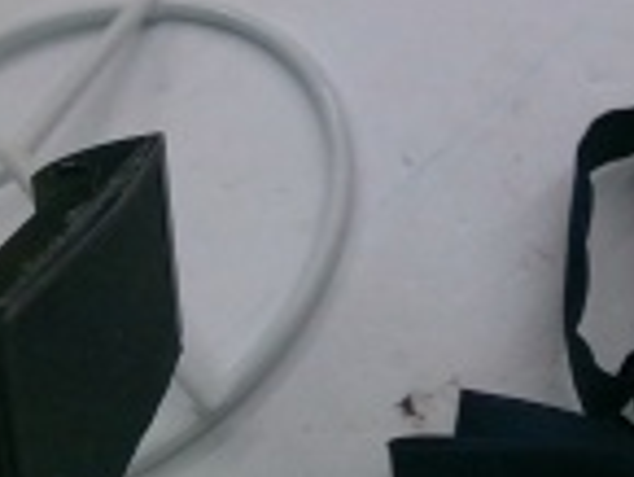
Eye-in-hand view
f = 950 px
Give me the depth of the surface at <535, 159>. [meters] 0.209 meters
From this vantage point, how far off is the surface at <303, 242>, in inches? 8.4 inches
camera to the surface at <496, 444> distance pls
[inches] 5.9 inches
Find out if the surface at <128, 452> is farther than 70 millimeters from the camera Yep
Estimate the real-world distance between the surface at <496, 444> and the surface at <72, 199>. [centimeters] 8.6 centimeters
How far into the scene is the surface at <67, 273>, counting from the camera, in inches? 3.1 inches
